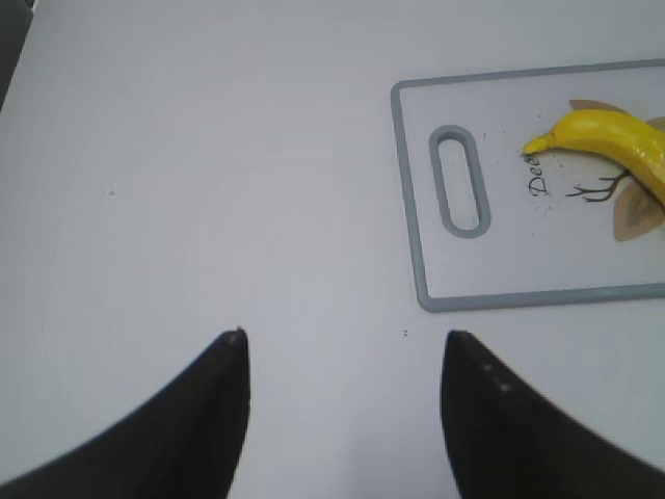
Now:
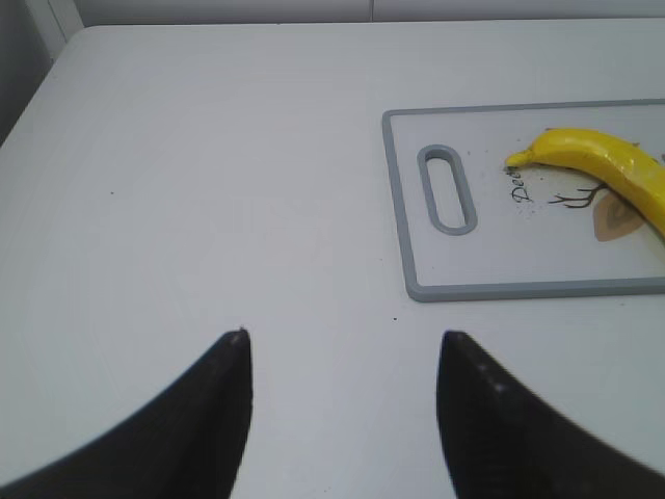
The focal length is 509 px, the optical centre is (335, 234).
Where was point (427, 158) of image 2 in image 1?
[439, 141]
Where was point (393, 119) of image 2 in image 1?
[403, 93]
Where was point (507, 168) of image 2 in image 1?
[525, 155]
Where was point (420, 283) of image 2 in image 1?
[431, 294]
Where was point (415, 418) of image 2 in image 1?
[424, 436]
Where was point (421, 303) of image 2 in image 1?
[431, 312]
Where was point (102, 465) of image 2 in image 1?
on the gripper
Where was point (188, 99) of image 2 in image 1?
[181, 70]
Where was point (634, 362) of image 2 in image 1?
[639, 375]
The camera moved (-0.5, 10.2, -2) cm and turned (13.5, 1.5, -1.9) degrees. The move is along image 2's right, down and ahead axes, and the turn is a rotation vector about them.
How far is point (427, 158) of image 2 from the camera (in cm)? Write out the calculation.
In image 1: (439, 141)
Lens distortion: small
Without the rotation = (439, 141) rotated by (-13.5, -1.5, 1.9) degrees = (425, 265)
Shift in y = 265 - 158 = 107 px
Pixels from centre = 265 - 234 = 31 px
Depth = (focal length · move down - pixels from centre · move ahead) / shift = (509 · 10.2 - 31 · (-2)) / 107 = (5191.8 - (-62)) / 107 = 5253.8 / 107 = 49.1 cm
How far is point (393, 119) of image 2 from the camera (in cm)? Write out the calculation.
In image 1: (403, 93)
Lens distortion: small
Without the rotation = (403, 93) rotated by (-13.5, -1.5, 1.9) degrees = (390, 219)
Shift in y = 219 - 119 = 100 px
Pixels from centre = 219 - 234 = -15 px
Depth = (focal length · move down - pixels from centre · move ahead) / shift = (509 · 10.2 - (-15) · (-2)) / 100 = (5191.8 - 30) / 100 = 5161.8 / 100 = 51.6 cm
